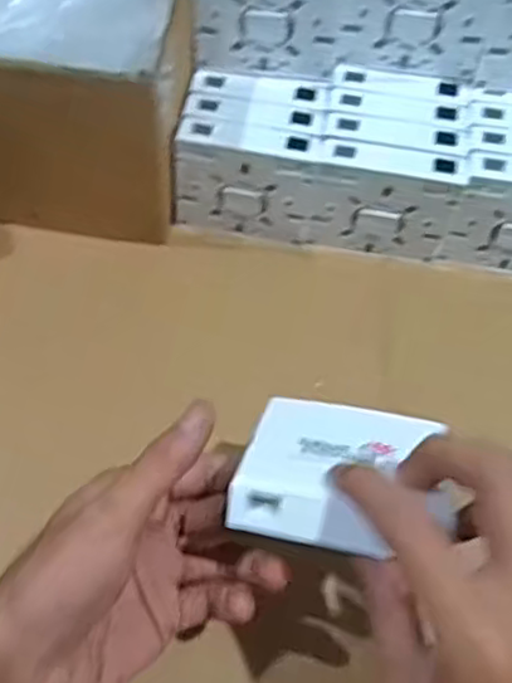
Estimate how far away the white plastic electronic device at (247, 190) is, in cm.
50.6
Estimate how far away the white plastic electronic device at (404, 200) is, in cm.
49.6
